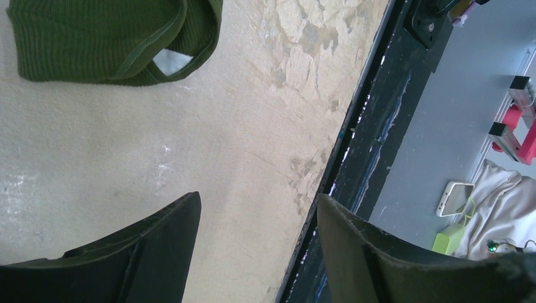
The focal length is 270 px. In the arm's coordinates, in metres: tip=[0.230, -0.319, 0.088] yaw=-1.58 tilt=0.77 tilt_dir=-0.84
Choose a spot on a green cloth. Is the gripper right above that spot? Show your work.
Green cloth: pixel (90, 41)
Going straight down, the gripper lands at: (202, 155)
Error right in the image: about -0.060 m
Error up in the image: about 0.078 m
Image right, in the arm's axes = (cos(yaw), sin(yaw)) = (cos(-1.58), sin(-1.58)) = (-0.009, -1.000)
Image up, in the arm's axes = (-sin(yaw), cos(yaw)) = (1.000, -0.009)
Move = error right * image right + error up * image up = -0.060 * (-0.009, -1.000) + 0.078 * (1.000, -0.009) = (0.079, 0.059) m
Target = tip + move = (0.230, -0.319) + (0.079, 0.059) = (0.309, -0.260) m
Distance to move = sqrt(0.079^2 + 0.059^2) = 0.099 m
Lined up (within 0.02 m)? 0.099 >= 0.02, so no
